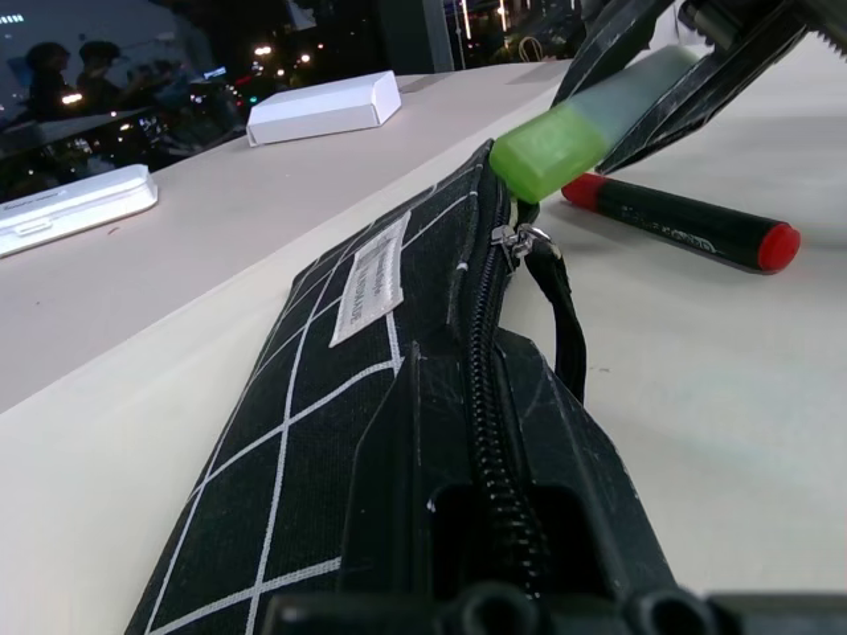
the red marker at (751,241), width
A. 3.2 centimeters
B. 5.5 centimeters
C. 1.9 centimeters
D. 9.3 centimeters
C

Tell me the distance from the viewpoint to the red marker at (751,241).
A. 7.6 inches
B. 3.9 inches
A

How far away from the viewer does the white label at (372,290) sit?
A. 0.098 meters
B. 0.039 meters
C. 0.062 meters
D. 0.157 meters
D

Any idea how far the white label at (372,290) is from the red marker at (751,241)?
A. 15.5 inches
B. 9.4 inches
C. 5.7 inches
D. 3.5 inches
C

